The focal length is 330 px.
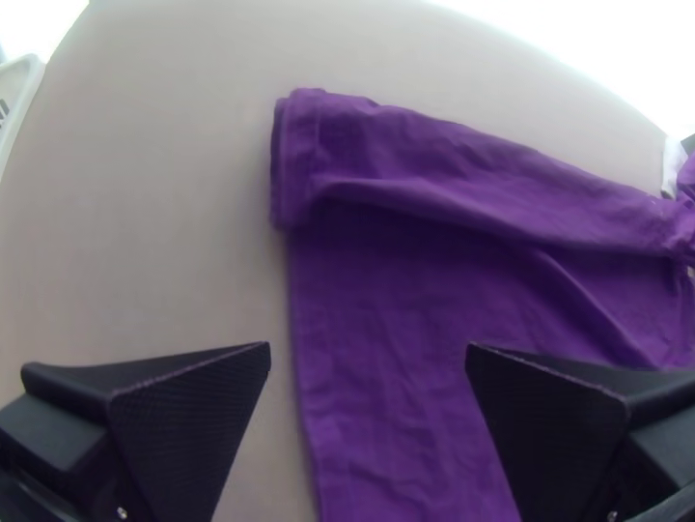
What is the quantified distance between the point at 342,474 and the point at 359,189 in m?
0.175

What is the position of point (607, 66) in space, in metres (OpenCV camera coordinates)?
(0.576, -0.448, 0.479)

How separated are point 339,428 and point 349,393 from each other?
0.077 ft

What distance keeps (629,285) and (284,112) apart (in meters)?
0.396

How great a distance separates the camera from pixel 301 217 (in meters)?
0.190

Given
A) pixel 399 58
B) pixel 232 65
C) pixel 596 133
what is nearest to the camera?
pixel 232 65

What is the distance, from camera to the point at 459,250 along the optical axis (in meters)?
0.231

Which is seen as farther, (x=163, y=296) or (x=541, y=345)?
(x=541, y=345)

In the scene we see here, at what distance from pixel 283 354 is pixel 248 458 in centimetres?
7.0

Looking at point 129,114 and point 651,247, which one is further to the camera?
point 651,247

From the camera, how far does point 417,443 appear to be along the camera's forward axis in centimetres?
19.4

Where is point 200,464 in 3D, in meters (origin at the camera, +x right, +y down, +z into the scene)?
(-0.036, 0.049, 0.064)

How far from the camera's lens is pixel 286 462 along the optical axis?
6.87 inches

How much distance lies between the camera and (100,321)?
16.7 cm

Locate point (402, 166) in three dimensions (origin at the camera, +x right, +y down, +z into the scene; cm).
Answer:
(3.5, -6.2, 21.1)

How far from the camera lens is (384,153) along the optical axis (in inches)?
8.13

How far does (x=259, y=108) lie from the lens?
22.9 cm

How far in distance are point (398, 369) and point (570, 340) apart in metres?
0.172

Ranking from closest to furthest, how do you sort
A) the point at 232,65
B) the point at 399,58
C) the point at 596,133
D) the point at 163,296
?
the point at 163,296, the point at 232,65, the point at 399,58, the point at 596,133

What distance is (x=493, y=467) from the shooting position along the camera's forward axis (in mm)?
200

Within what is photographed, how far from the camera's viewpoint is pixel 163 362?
0.064 metres

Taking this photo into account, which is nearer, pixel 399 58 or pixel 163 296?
pixel 163 296

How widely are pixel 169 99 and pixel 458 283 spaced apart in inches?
10.39
